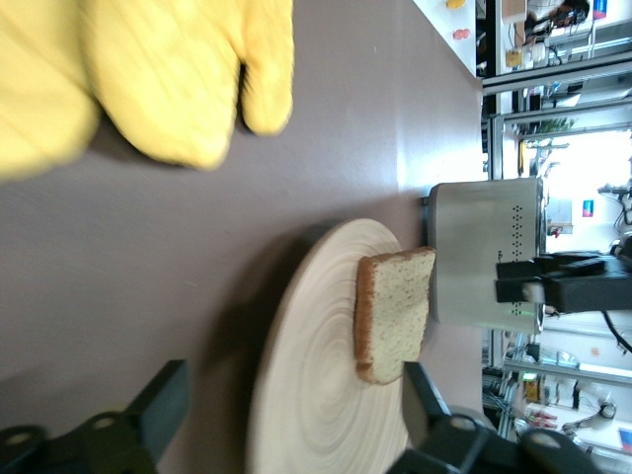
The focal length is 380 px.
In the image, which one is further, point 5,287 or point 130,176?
point 130,176

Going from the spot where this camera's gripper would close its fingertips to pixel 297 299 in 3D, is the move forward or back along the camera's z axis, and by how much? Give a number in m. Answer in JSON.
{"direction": "forward", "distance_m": 0.085}

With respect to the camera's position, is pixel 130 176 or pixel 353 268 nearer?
pixel 130 176

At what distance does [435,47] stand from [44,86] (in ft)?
2.32

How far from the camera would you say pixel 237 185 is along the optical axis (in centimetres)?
25.5

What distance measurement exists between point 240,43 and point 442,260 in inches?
19.28

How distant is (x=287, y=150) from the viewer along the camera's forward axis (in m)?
0.30

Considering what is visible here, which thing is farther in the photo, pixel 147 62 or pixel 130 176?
pixel 130 176

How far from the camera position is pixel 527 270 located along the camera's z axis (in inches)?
15.76

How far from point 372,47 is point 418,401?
43.2 centimetres

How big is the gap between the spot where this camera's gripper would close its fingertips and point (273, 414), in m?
0.08

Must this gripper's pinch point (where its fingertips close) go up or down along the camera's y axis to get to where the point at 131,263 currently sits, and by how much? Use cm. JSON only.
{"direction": "up", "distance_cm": 5.1}

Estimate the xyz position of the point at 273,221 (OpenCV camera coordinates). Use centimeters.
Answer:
(-3.5, -1.5, 28.8)

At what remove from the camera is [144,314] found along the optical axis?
0.645 feet

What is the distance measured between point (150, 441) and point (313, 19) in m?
0.34

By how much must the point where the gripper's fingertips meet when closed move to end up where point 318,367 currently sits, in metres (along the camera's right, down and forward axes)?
(0.010, 0.033, 0.123)

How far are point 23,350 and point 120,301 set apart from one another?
0.141ft

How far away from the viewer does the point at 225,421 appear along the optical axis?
0.25 meters

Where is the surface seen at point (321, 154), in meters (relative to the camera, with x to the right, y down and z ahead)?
(0.002, -0.079, 0.350)

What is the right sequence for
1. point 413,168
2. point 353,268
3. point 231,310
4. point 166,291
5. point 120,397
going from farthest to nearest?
point 413,168 → point 353,268 → point 231,310 → point 166,291 → point 120,397

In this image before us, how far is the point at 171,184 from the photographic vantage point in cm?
21.0

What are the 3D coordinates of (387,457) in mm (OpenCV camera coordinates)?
(69, 219, 385)

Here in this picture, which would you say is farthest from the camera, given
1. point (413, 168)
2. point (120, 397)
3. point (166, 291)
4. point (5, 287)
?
point (413, 168)

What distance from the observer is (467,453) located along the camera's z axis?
96mm

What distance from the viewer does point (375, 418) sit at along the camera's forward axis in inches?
14.57

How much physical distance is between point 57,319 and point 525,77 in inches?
48.20

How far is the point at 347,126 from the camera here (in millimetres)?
394
